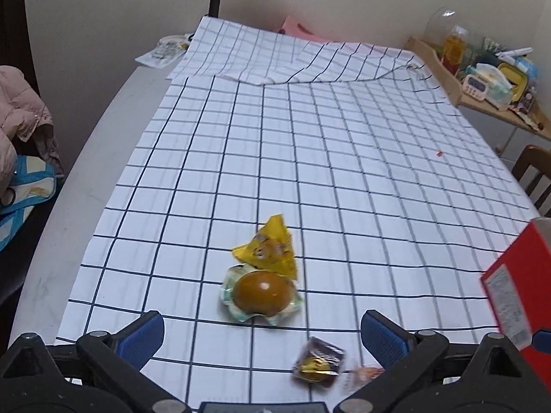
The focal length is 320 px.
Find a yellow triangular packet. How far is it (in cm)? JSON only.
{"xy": [268, 247], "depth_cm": 27.9}
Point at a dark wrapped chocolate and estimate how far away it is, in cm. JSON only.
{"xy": [319, 362], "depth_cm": 22.2}
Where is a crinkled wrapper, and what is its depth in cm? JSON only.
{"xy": [261, 294], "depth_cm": 25.1}
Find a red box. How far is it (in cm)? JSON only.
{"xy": [522, 307], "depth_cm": 24.9}
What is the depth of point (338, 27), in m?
0.82
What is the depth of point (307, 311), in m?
0.28
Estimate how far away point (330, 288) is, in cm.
29.4
